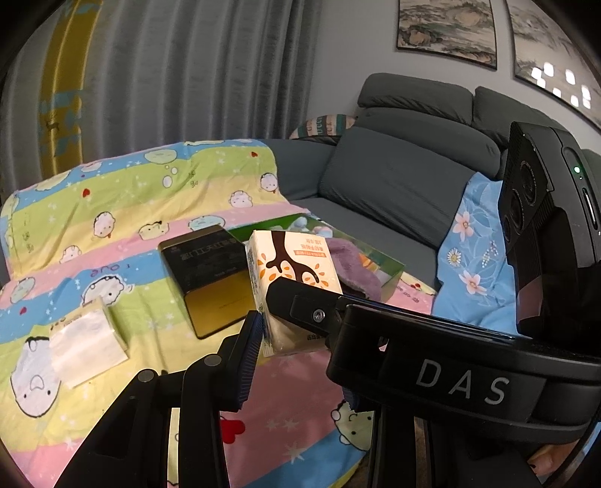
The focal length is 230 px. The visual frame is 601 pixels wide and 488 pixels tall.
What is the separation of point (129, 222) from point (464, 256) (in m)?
0.999

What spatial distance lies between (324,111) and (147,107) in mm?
1045

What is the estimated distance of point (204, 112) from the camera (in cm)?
90.6

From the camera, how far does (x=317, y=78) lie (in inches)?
46.95

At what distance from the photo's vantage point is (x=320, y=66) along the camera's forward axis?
1.139 meters

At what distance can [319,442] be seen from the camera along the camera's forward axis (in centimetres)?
18.6

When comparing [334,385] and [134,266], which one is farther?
[134,266]

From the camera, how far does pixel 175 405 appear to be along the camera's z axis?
0.062 meters

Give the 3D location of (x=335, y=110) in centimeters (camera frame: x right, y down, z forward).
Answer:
(23.4, -91.0, 122.1)

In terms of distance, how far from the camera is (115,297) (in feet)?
1.037

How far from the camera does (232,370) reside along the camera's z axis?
0.232 ft

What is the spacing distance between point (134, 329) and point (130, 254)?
230 millimetres

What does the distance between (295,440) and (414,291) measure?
375 mm

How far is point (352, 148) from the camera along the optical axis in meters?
0.855

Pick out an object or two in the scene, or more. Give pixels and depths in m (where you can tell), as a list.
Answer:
- tissue pack (290, 274)
- patterned sheet (113, 210): 0.468 m

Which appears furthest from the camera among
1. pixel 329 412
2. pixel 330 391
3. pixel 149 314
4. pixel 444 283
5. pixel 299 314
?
pixel 444 283

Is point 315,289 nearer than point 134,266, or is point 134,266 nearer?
point 315,289

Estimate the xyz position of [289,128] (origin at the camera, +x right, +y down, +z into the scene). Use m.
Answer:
(-0.054, -0.807, 1.304)
